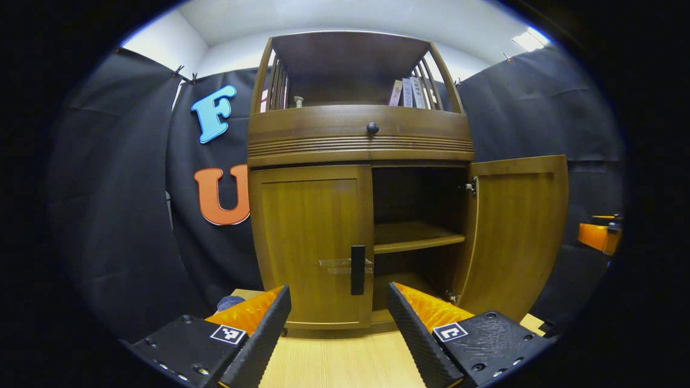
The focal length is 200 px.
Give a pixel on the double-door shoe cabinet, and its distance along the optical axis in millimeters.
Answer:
[358, 182], 399 millimeters

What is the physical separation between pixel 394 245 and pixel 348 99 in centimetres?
65.1

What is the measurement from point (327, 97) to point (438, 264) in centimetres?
83.7

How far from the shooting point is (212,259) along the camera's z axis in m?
0.72

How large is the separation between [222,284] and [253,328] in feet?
3.14

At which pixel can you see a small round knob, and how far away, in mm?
[372, 127], 379 mm

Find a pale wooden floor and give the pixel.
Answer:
(344, 376)

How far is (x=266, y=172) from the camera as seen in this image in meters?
0.38

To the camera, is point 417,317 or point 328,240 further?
point 328,240

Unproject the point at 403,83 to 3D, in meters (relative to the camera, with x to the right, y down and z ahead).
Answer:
(0.209, -0.450, 0.571)

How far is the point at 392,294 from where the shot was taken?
132 millimetres

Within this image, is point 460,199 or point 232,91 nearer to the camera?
point 460,199

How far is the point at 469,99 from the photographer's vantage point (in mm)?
887

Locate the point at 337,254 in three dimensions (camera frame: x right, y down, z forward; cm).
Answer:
(-1.7, 15.0, 40.5)

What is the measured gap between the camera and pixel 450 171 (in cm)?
50.1

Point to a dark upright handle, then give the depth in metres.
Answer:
(357,270), 0.381 metres

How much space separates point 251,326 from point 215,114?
99.9 centimetres

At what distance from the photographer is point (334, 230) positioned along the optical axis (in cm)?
40.2

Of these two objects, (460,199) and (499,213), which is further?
(460,199)

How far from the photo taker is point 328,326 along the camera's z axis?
42.2 centimetres

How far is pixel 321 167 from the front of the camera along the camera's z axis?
15.51 inches

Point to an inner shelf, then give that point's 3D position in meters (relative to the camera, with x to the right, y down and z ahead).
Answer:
[417,236], at (0.197, 0.129, 0.485)
